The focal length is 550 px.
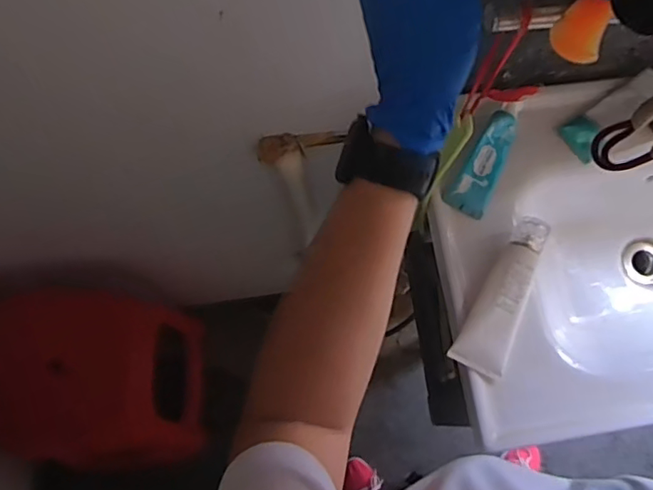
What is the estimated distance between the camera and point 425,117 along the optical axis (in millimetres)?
300

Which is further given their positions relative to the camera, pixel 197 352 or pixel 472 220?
pixel 197 352

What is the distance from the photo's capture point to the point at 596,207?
2.417 ft

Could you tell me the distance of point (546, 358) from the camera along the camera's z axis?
58.1 centimetres

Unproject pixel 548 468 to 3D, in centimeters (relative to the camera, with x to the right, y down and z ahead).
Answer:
(52.8, 53.4, 131.0)

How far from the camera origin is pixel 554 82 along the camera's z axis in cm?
66.5

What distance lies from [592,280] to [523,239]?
19.4 cm

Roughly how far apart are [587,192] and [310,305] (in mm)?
538

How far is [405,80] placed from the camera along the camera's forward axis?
1.009 feet

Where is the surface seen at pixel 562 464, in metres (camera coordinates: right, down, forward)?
(0.577, 0.537, 1.344)

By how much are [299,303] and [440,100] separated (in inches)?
5.80

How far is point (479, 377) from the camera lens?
56.9cm

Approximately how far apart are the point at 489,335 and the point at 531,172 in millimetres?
238

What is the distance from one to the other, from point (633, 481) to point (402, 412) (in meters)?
1.09

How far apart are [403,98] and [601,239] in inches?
21.14

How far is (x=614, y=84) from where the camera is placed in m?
0.66

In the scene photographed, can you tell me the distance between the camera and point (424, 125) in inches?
11.86

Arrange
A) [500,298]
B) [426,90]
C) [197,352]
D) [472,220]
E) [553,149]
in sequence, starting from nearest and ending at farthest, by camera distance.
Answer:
1. [426,90]
2. [500,298]
3. [472,220]
4. [553,149]
5. [197,352]

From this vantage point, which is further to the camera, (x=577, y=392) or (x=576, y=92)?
(x=576, y=92)

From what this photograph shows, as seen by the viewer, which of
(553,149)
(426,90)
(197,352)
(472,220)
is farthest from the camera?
(197,352)

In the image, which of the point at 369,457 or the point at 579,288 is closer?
the point at 579,288

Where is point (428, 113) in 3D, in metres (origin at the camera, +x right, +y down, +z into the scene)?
(0.056, -0.071, 0.299)

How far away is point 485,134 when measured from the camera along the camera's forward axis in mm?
622
